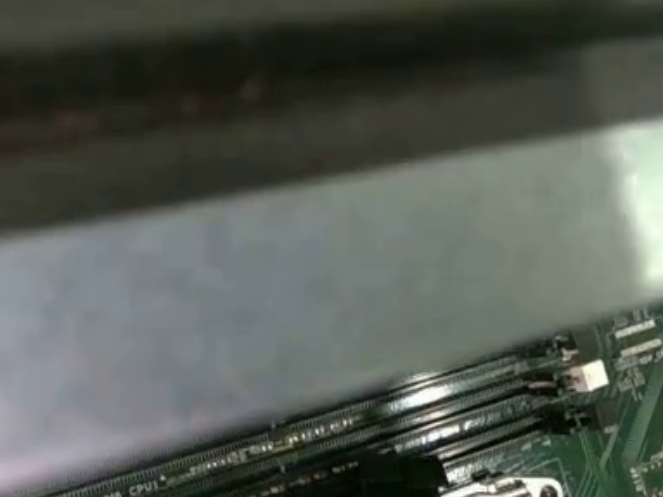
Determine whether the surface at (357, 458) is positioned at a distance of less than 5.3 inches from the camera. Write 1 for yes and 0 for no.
0
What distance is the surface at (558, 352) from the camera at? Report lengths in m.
0.181 meters
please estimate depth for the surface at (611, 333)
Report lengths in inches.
7.9 inches
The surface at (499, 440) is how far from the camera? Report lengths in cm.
18.3 centimeters
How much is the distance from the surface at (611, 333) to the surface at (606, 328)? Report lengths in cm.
0.5 centimeters
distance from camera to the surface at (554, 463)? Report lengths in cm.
18.8 centimeters
